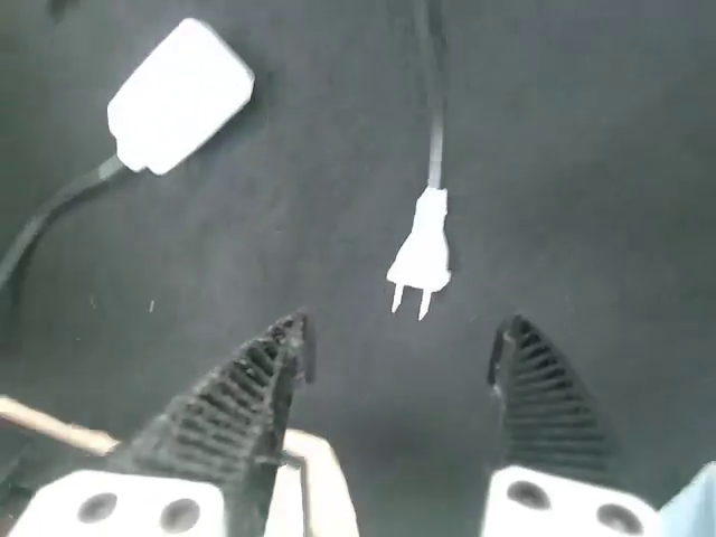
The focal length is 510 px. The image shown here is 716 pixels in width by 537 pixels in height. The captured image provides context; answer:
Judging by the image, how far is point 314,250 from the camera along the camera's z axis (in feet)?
0.73

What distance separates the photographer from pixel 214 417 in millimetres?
93

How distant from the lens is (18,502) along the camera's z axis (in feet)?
0.89

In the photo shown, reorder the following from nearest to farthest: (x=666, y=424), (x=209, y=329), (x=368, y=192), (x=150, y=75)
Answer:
1. (x=150, y=75)
2. (x=368, y=192)
3. (x=209, y=329)
4. (x=666, y=424)

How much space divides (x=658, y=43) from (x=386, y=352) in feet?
0.55

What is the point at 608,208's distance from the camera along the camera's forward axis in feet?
0.71

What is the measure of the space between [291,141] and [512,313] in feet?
0.41

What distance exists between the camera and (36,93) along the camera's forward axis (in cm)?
19.8

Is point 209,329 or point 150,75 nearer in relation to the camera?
point 150,75

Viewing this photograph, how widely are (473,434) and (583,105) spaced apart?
162mm

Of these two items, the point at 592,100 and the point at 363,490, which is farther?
the point at 363,490

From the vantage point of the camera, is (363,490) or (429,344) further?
(363,490)

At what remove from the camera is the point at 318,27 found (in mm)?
190

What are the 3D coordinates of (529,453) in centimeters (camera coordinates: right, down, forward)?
(2.9, 3.2, 8.4)

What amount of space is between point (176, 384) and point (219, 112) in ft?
0.44

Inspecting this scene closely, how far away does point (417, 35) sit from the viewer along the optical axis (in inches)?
7.54

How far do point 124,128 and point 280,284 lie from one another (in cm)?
8.8

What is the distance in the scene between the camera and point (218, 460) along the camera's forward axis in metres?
0.08

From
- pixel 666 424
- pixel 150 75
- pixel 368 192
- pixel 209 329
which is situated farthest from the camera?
pixel 666 424

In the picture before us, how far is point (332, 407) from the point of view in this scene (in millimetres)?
252

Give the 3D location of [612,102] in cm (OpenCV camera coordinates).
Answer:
(10.2, -6.2, 20.1)

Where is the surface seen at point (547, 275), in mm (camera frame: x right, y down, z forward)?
(87, 7, 227)

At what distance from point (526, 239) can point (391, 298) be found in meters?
0.06
